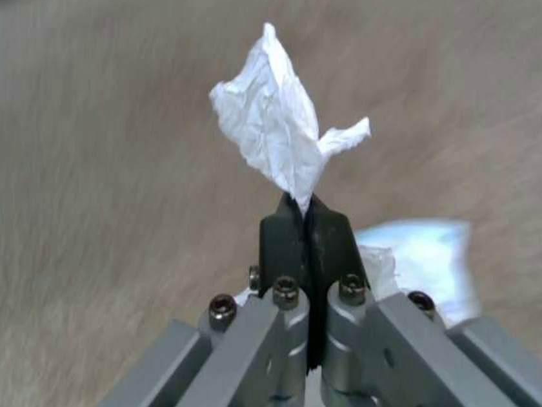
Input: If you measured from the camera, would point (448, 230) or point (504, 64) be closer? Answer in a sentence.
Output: That would be point (448, 230).
